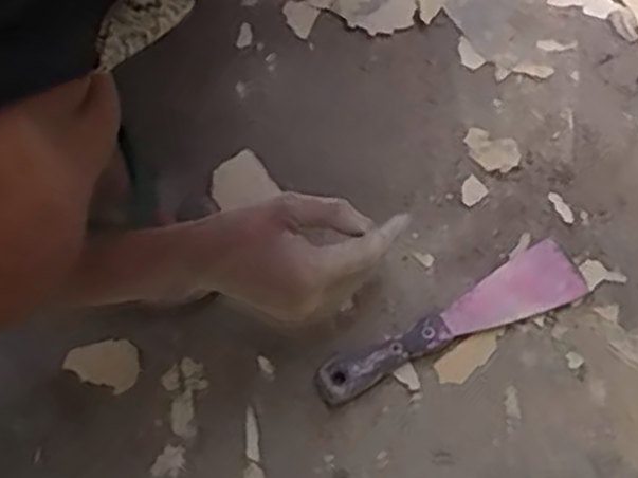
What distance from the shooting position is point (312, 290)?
20.42 inches

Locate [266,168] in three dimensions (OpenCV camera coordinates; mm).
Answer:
(-41, -55, 650)

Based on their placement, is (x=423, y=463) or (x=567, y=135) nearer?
(x=423, y=463)

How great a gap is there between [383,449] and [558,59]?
1.088 ft

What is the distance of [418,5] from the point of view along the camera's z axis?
674 millimetres

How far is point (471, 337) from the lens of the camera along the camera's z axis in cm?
59.9

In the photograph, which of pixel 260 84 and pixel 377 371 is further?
pixel 260 84

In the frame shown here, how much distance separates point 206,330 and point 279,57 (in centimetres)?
22.9

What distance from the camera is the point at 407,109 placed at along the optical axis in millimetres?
657

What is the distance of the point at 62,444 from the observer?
2.074 ft

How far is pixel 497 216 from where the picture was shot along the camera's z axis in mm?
623

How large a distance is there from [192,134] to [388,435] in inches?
10.77

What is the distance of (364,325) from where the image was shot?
0.613 meters

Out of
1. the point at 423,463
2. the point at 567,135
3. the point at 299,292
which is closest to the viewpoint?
the point at 299,292

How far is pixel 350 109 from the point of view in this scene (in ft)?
2.179

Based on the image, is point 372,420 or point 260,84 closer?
point 372,420

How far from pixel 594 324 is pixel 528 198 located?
0.345 ft

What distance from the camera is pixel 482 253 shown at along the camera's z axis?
2.023ft

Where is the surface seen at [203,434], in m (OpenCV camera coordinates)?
(-0.082, 0.138, 0.595)

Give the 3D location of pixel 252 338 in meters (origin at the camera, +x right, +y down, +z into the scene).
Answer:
(-0.049, 0.074, 0.617)

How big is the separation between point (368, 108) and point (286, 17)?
4.13 inches

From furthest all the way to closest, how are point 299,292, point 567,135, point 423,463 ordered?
1. point 567,135
2. point 423,463
3. point 299,292

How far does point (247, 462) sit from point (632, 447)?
0.269 metres
